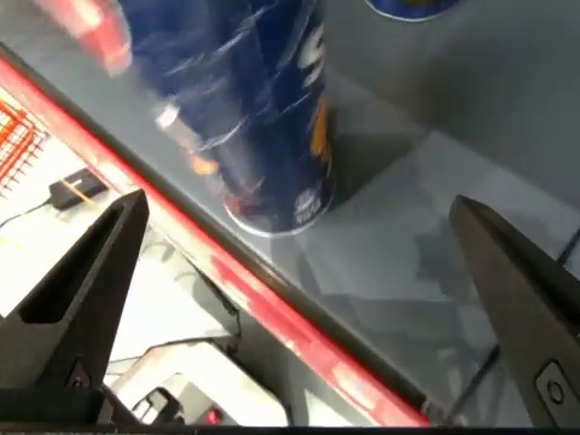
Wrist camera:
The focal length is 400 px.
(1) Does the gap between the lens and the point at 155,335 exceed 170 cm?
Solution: no
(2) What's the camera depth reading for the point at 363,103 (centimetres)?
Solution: 25.8
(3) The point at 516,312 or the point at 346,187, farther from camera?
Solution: point at 346,187
